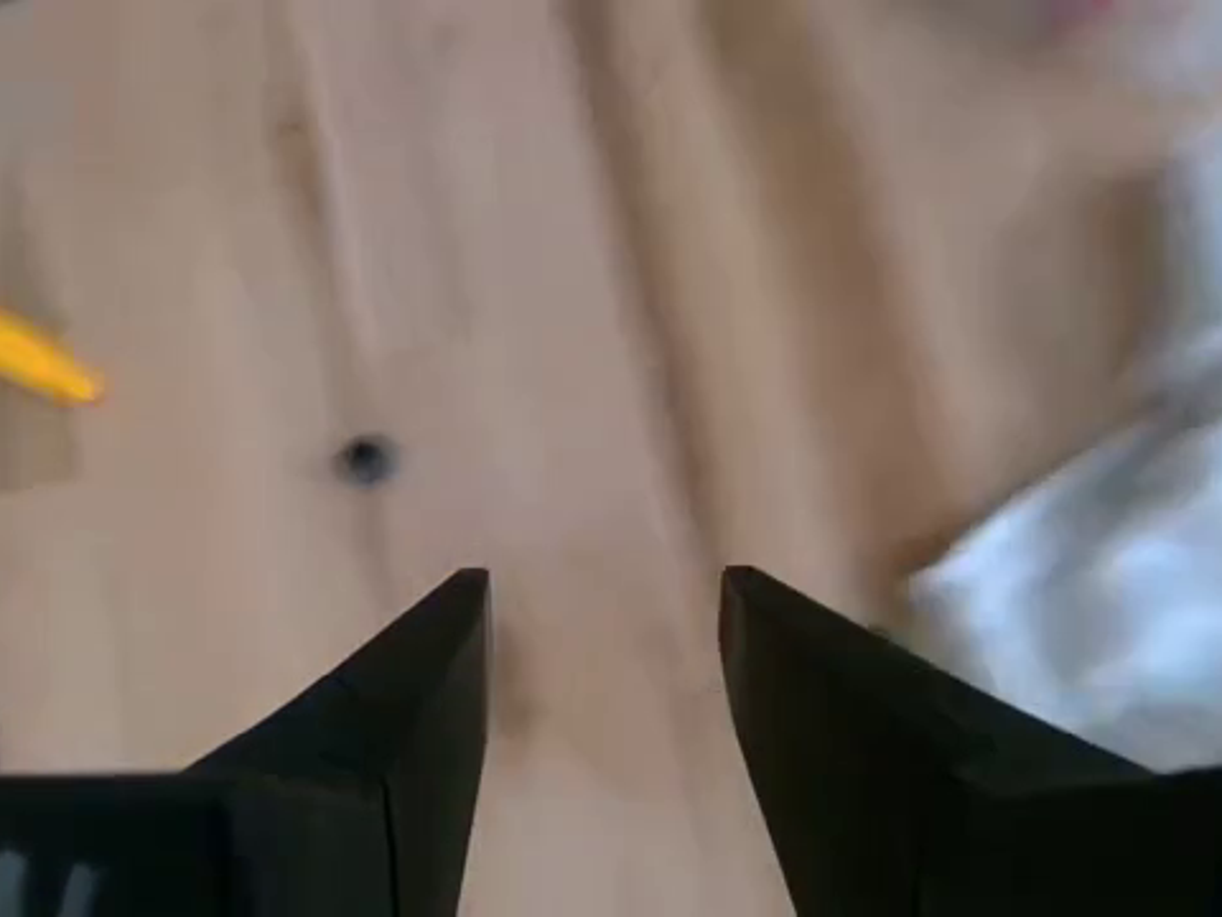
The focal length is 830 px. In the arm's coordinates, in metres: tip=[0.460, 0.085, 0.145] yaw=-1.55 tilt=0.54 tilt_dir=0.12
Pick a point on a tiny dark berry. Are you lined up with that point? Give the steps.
Tiny dark berry: pixel (367, 459)
Spot straight below the gripper: (601, 603)
Error right in the picture: about -0.071 m
Error up in the picture: about 0.042 m
Picture right, in the arm's axes = (cos(yaw), sin(yaw)) = (cos(-1.55), sin(-1.55)) = (0.021, -1.000)
Picture up, in the arm's axes = (-sin(yaw), cos(yaw)) = (1.000, 0.021)
Move = error right * picture right + error up * picture up = -0.071 * (0.021, -1.000) + 0.042 * (1.000, 0.021) = (0.041, 0.072) m
Target = tip + move = (0.460, 0.085) + (0.041, 0.072) = (0.501, 0.157) m
Distance to move = sqrt(0.041^2 + 0.072^2) = 0.083 m
Lined up (within 0.02 m)? 0.083 >= 0.02, so no
